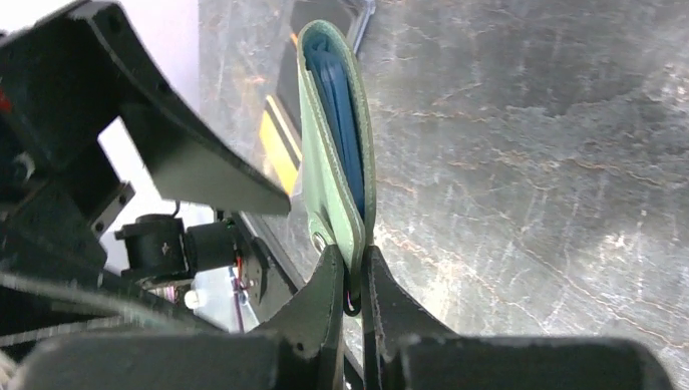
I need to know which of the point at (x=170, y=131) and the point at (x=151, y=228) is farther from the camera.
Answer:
the point at (x=151, y=228)
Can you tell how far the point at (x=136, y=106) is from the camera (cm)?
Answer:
about 19.9 centimeters
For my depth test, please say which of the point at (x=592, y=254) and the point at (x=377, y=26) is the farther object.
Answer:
the point at (x=377, y=26)
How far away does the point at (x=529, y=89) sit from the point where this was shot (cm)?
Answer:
about 19.1 centimeters
